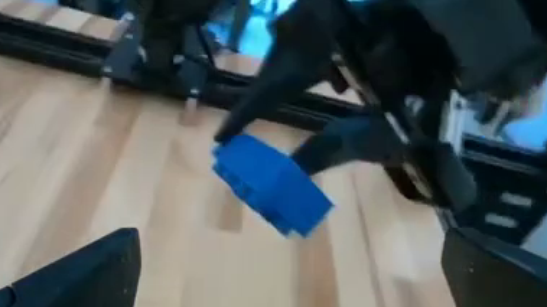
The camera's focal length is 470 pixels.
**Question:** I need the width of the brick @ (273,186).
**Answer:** 1.0in

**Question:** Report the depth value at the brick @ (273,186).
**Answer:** 7.4in

